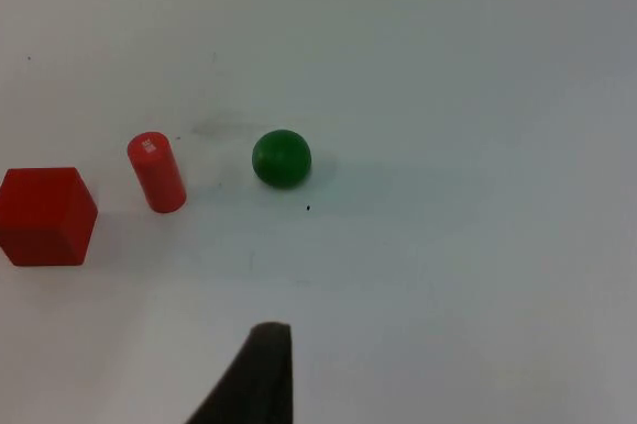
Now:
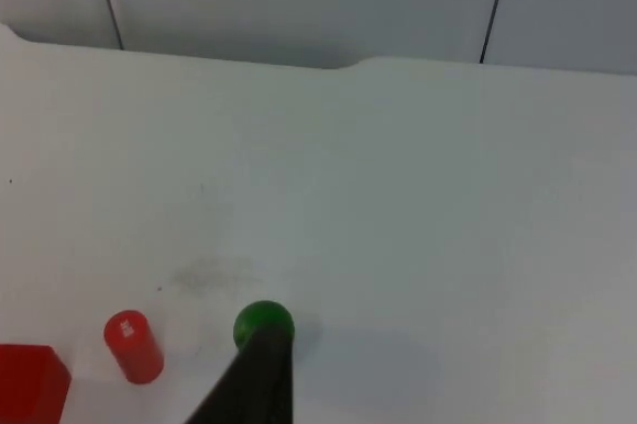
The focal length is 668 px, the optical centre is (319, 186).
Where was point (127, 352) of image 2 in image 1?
[149, 167]
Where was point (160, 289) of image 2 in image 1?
[178, 138]
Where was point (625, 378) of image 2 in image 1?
out of view
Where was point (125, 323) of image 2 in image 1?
[147, 141]
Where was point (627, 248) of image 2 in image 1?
out of view
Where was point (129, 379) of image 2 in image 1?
[152, 208]
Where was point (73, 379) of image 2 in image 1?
[99, 212]
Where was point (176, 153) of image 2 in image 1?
[187, 27]
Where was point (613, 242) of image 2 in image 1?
[622, 77]
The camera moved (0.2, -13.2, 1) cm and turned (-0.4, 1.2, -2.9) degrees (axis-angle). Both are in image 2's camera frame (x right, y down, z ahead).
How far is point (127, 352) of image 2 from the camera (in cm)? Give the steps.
Same point in image 1: (149, 167)
Lens distortion: small
Corrected for the turn = (149, 167) rotated by (0.4, -1.2, 2.9) degrees = (135, 153)
Shift in y = 153 - 352 = -199 px
Pixels from centre = 153 - 186 = -33 px
Depth = (focal length × move down - pixels from centre × move ahead) / shift = (668 × (-13.2) - (-33) × 1) / (-199) = (-8817.6 - (-33)) / (-199) = -8784.6 / (-199) = 44.1 cm
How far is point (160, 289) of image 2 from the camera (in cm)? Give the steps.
Same point in image 1: (178, 138)
Lens distortion: small
Corrected for the turn = (178, 138) rotated by (0.4, -1.2, 2.9) degrees = (166, 126)
Shift in y = 126 - 289 = -163 px
Pixels from centre = 126 - 186 = -60 px
Depth = (focal length × move down - pixels from centre × move ahead) / shift = (668 × (-13.2) - (-60) × 1) / (-163) = (-8817.6 - (-60)) / (-163) = -8757.6 / (-163) = 53.7 cm
